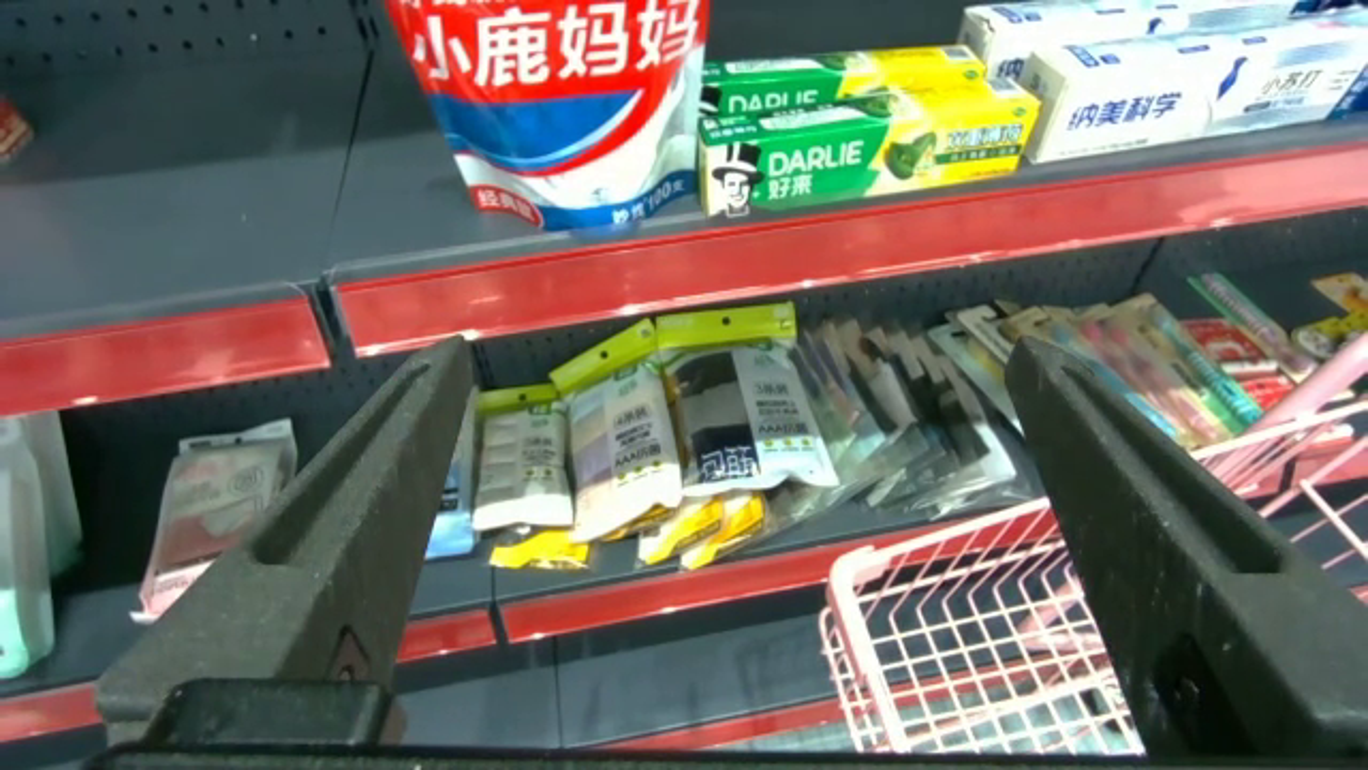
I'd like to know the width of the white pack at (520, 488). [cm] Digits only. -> 8.4
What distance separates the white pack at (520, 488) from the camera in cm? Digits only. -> 67.5
